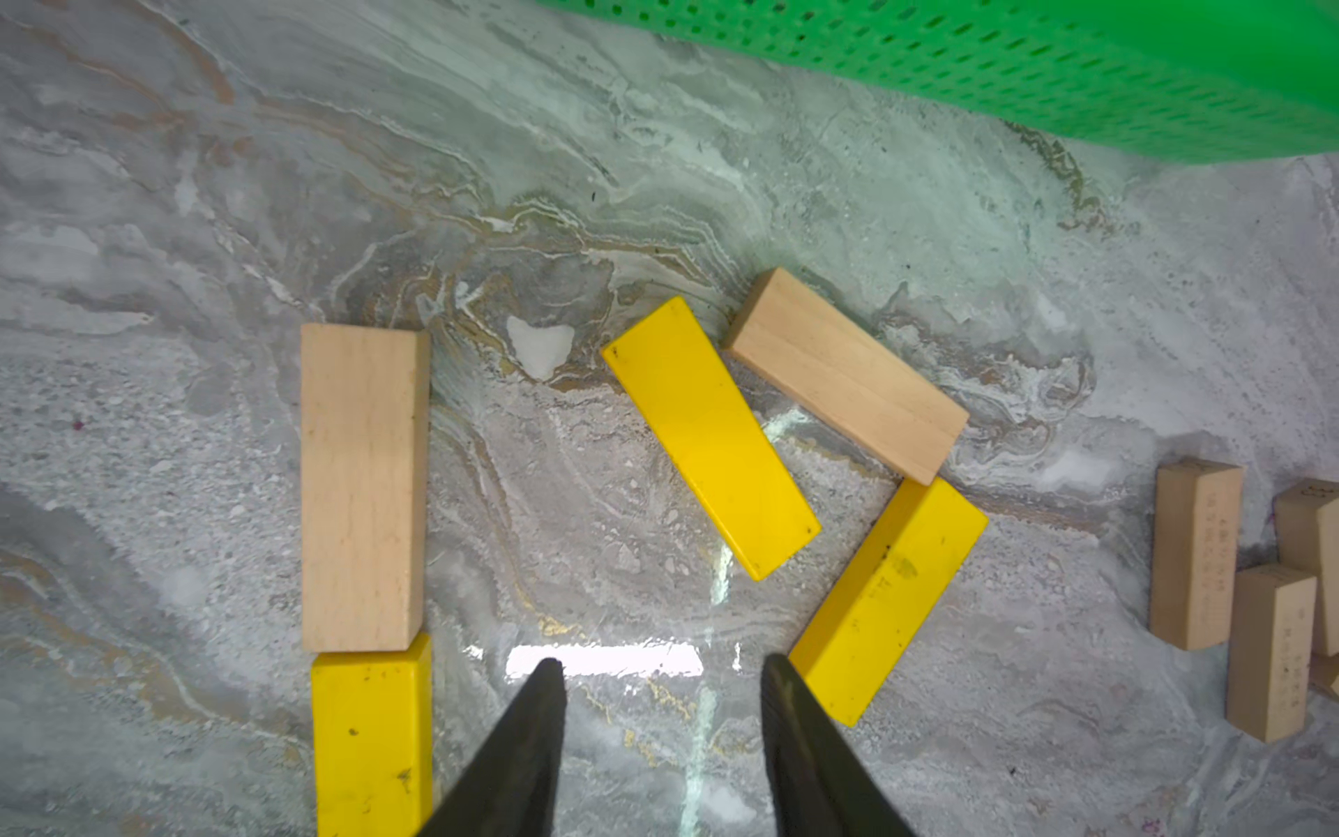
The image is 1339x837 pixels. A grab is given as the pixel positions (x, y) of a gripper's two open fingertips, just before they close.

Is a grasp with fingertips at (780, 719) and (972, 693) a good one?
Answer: No

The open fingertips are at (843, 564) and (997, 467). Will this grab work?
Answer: No

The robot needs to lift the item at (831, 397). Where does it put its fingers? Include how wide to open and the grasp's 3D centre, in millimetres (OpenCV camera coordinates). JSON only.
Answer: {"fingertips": [[801, 458], [957, 368]], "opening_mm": 69, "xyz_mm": [80, 0, 174]}

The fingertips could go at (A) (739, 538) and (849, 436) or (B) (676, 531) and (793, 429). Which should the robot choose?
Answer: B

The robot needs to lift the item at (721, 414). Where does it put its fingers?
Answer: [[671, 513], [781, 422]]

